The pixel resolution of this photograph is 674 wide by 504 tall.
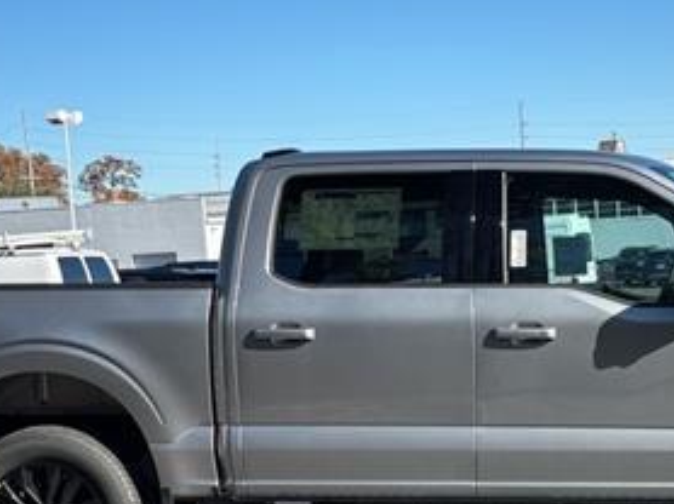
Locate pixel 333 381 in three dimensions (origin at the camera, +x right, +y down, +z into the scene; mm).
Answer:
(-16, 573, 6093)

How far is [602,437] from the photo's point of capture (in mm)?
5786

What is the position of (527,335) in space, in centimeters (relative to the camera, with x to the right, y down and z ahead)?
(81, 36, 584)

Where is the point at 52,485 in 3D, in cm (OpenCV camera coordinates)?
(-132, 109, 651)

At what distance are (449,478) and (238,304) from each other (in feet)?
4.01

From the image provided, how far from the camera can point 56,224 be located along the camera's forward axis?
5977 centimetres

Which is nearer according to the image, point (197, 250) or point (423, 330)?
point (423, 330)

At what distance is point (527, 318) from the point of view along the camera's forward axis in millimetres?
5875

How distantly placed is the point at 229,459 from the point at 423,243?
130cm

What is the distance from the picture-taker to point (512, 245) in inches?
238

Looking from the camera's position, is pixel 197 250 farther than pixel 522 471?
Yes

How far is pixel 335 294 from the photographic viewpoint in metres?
6.14

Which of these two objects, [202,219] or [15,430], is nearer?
[15,430]

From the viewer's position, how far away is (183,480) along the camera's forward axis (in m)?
6.27

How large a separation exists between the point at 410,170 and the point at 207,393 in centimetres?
136

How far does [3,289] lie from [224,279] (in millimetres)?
1060

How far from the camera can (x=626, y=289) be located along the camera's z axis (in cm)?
586

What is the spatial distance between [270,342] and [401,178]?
3.10 ft

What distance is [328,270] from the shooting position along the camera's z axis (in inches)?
245

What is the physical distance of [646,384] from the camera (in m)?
5.75

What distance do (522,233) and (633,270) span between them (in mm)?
520
